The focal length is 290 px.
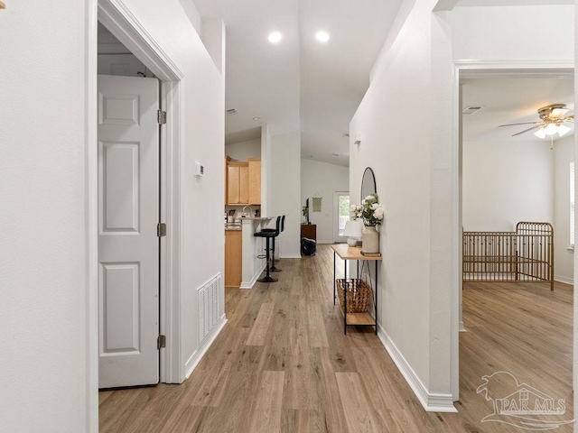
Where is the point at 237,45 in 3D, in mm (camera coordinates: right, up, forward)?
(-658, 2208, 3785)

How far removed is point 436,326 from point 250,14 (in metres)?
3.48

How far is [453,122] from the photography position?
1836 mm

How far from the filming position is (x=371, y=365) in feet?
7.68

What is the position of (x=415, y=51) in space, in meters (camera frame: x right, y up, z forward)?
(0.88, 1.15, 2.04)

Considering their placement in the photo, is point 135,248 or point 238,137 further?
point 238,137

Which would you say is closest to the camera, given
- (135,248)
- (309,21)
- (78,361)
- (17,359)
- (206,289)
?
(17,359)

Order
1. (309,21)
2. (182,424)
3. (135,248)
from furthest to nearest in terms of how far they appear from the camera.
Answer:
(309,21), (135,248), (182,424)

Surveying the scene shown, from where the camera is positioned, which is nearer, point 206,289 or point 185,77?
point 185,77

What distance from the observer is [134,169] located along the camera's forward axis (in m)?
2.06

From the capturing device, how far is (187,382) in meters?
2.11

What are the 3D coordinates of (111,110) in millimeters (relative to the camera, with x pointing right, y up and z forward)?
(-1238, 740, 2047)

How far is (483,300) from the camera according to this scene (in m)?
4.16

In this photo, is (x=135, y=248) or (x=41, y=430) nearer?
(x=41, y=430)

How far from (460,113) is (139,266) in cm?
352

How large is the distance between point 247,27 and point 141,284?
10.1 ft

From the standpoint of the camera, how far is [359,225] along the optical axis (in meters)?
3.38

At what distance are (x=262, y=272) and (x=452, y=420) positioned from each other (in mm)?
4606

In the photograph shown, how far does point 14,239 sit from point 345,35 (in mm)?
3788

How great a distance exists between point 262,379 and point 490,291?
14.0 ft

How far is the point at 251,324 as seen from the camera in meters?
3.25

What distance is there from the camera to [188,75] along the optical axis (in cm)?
229

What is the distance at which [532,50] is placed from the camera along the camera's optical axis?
201 centimetres
